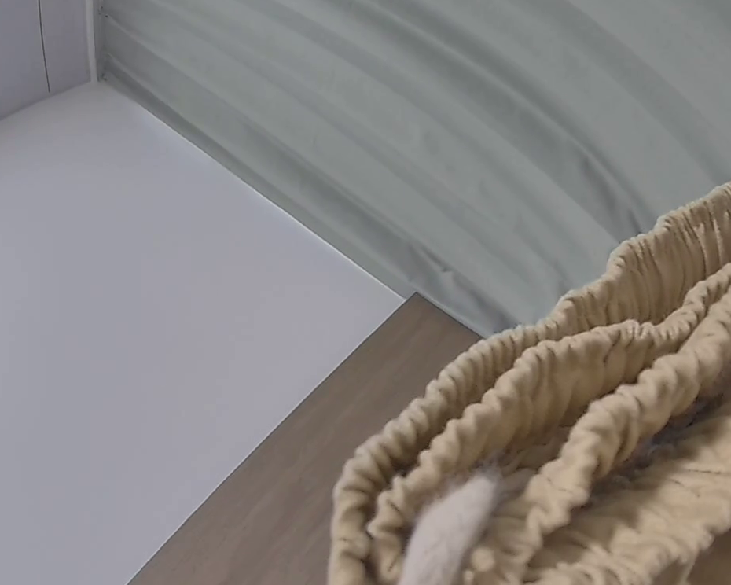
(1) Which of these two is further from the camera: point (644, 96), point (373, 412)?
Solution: Point (373, 412)
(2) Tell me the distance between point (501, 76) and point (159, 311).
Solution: 111.3 cm
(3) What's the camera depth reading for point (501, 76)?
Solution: 88.3 cm
